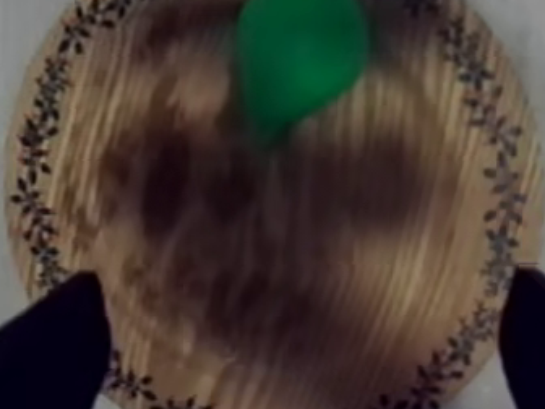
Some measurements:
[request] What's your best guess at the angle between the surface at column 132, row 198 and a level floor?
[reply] 2 deg
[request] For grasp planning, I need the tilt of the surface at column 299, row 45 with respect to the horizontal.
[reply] 15 deg
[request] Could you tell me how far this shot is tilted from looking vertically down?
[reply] 12 deg
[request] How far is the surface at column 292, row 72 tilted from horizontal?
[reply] 35 deg
